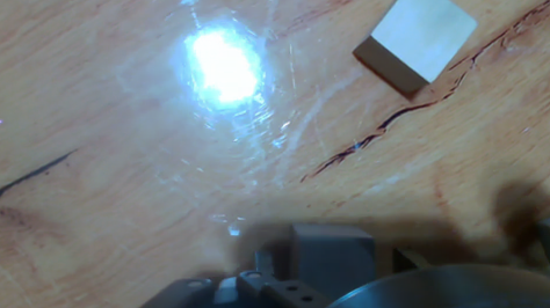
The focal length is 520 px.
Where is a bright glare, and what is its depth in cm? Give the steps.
Pixel: (226, 58)
Opposite edges: (218, 30), (234, 102)
Apparent span = sqrt((234 - 218)^2 + (102 - 30)^2) = 74 px
Physical span ≈ 3.2 cm
Distance from the camera = focal length * physical span / apparent span = 520 * 3.2 / 74 = 22.5 cm
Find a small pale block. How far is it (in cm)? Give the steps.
Pixel: (419, 35)
Opposite edges: (385, 14), (447, 63)
Apparent span = sqrt((447 - 385)^2 + (63 - 14)^2) = 79 px
Physical span ≈ 3.0 cm
Distance from the camera = focal length * physical span / apparent span = 520 * 3.0 / 79 = 19.7 cm
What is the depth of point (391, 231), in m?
0.228
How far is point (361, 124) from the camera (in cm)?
22.9
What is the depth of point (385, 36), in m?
0.200
